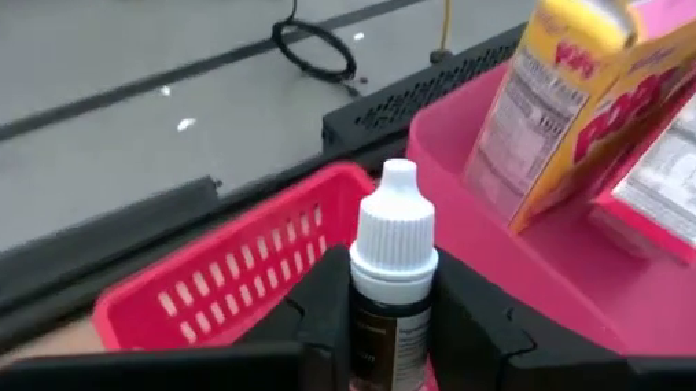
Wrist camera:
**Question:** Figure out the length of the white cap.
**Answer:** approximately 0.028 m

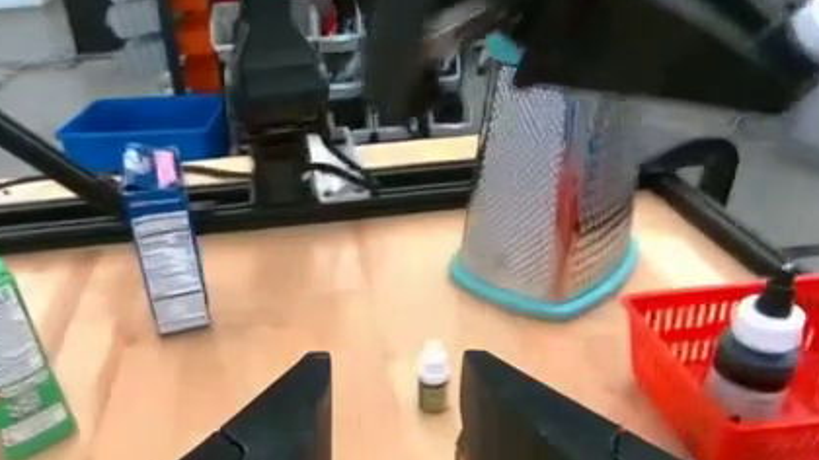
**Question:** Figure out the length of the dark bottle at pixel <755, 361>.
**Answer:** approximately 0.080 m

